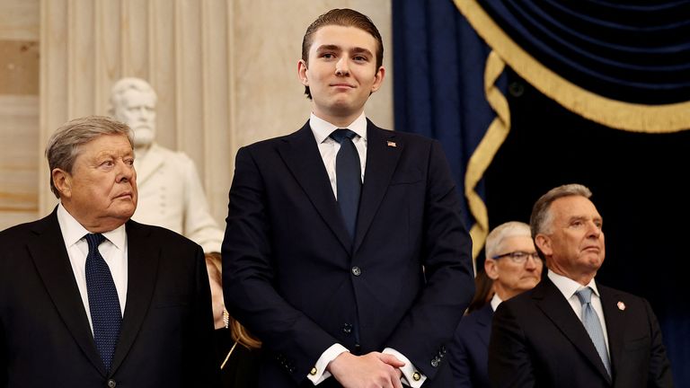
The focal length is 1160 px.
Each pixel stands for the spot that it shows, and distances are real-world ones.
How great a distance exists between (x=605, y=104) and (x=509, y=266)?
162cm

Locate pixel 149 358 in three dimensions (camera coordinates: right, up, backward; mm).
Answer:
(-539, -455, -3199)

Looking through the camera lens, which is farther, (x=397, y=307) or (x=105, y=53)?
(x=105, y=53)

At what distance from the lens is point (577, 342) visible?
13.3 feet

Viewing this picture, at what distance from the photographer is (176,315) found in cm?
330

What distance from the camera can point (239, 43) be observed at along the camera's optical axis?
6758mm

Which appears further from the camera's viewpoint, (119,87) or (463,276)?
(119,87)

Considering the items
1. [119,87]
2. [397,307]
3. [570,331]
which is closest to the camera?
[397,307]

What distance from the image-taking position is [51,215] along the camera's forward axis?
342cm

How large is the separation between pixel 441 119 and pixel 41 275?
12.5 ft

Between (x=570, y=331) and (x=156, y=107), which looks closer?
(x=570, y=331)

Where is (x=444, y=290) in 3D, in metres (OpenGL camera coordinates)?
(0.27, -0.26, -3.12)

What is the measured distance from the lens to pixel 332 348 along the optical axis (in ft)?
9.75

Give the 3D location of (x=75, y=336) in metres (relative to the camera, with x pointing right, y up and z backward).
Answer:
(-0.73, -0.38, -3.13)

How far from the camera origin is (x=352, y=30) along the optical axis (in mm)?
3309

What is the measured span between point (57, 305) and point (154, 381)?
0.34 m

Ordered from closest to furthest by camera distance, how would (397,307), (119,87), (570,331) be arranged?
(397,307)
(570,331)
(119,87)

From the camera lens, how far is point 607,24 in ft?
21.5

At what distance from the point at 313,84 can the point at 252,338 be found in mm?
1396

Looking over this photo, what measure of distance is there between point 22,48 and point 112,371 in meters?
3.98

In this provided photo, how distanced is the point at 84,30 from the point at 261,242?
12.2 ft

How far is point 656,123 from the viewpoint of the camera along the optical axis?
259 inches

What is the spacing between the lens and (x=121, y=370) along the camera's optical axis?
3145 mm
